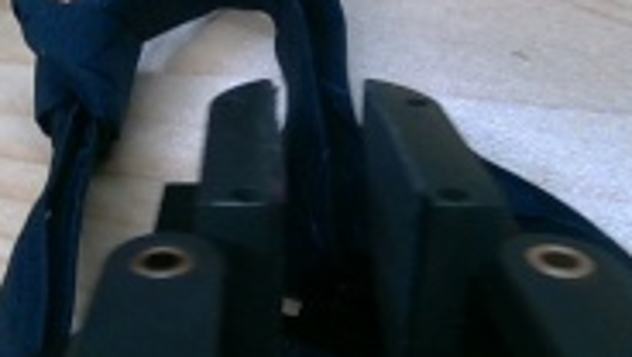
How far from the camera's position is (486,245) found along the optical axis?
0.241ft

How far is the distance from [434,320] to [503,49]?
2.38 inches

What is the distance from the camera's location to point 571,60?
4.74 inches

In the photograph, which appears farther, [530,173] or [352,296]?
[530,173]

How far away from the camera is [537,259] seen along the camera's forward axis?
0.071 m

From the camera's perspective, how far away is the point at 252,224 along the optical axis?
7.5 cm

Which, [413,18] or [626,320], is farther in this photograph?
[413,18]

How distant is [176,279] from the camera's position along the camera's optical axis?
0.068 m

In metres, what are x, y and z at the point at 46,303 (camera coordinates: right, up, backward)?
(-0.034, -0.016, -0.094)

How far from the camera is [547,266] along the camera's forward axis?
7.1cm

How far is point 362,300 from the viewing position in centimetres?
8.9

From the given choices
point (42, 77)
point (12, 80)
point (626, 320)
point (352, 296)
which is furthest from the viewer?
point (12, 80)

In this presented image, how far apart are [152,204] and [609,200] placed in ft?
0.216

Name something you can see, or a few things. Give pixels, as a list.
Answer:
- dark knotted fabric band (97,60)

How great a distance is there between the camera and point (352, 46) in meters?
0.119

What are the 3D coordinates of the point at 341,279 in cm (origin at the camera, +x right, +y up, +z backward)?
(0.3, -1.2, -8.9)
